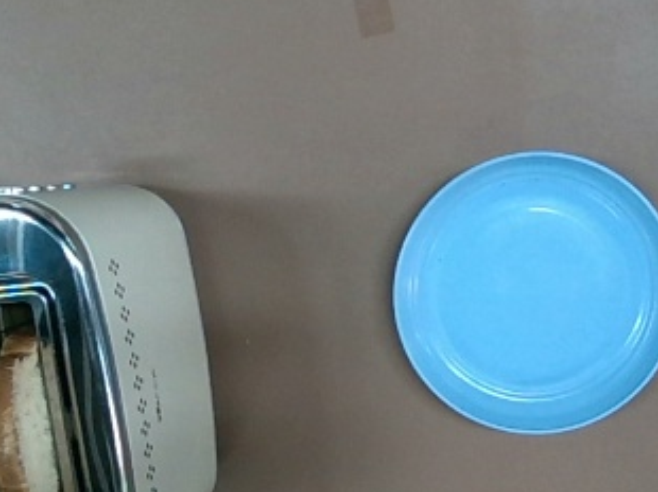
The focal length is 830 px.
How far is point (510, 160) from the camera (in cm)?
56.1
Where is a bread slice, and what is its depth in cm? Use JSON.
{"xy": [13, 406], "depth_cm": 39.4}
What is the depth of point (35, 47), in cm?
58.0
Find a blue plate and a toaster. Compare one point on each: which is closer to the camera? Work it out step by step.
Blue plate: pixel (538, 278), depth ≈ 58.5 cm
Toaster: pixel (85, 266), depth ≈ 42.1 cm
Depths: 42.1 < 58.5
Closer: toaster
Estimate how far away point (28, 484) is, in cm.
39.7
